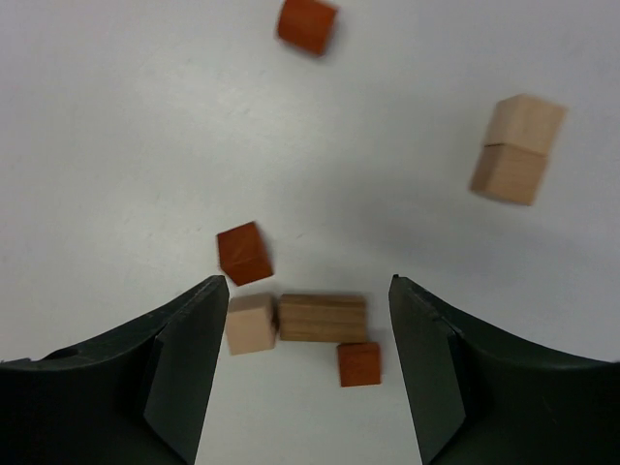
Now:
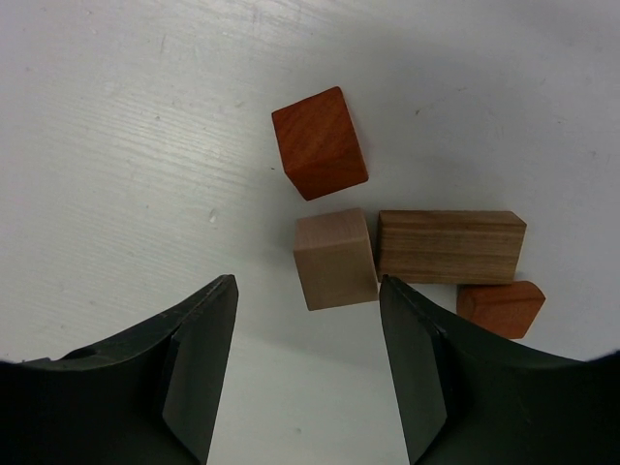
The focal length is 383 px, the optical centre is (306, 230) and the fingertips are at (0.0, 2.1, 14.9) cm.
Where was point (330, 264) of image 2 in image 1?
[243, 323]
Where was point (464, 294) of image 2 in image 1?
[337, 349]
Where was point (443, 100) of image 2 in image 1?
[313, 230]
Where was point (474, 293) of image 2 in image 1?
[340, 348]
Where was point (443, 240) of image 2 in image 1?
[318, 312]
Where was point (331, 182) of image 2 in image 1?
[250, 275]
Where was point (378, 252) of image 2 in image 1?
[277, 319]
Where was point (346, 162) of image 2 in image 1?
[256, 263]
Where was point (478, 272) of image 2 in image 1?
[341, 334]
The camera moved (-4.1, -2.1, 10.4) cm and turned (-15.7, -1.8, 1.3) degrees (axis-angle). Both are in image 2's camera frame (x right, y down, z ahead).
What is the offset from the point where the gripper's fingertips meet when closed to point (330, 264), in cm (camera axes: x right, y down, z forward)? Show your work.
In image 1: (243, 323)
Lens distortion: small
With the camera's turn undone = (243, 323) rotated by (15.7, 1.8, -1.3) degrees = (258, 217)
Parallax in x = 258 - 330 = -72 px
Pixels from centre = 258 - 306 = -48 px
Depth = (focal length * move right - pixels from centre * move ahead) / parallax = (383 * (-4.1) - (-48) * 10.4) / (-72) = (-1570.3 - (-499.2)) / (-72) = -1071.1 / (-72) = 14.9 cm
Right of the camera = (x - centre x) * depth / focal length = (330 - 306) * 14.9 / 383 = 0.9 cm
Down from the camera = (y - centre y) * depth / focal length = (264 - 230) * 14.9 / 383 = 1.3 cm
From the fingertips = (right, down, depth) - fingertips = (0.9, 1.3, 14.9) - (0.0, 2.1, 14.9) = (0.9, -0.8, 0.0) cm
Between the fingers? maybe
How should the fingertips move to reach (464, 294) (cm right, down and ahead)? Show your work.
In image 1: (337, 349)
Lens distortion: small
With the camera's turn undone = (337, 349) rotated by (15.7, 1.8, -1.3) degrees = (349, 240)
Parallax in x = 349 - 464 = -115 px
Pixels from centre = 349 - 306 = 43 px
Depth = (focal length * move right - pixels from centre * move ahead) / parallax = (383 * (-4.1) - 43 * 10.4) / (-115) = (-1570.3 - 447.2) / (-115) = -2017.5 / (-115) = 17.5 cm
Right of the camera = (x - centre x) * depth / focal length = (464 - 306) * 17.5 / 383 = 7.2 cm
Down from the camera = (y - centre y) * depth / focal length = (294 - 230) * 17.5 / 383 = 2.9 cm
From the fingertips = (right, down, depth) - fingertips = (7.2, 2.9, 17.5) - (0.0, 2.1, 14.9) = (7.2, 0.8, 2.6) cm
Between the fingers? no
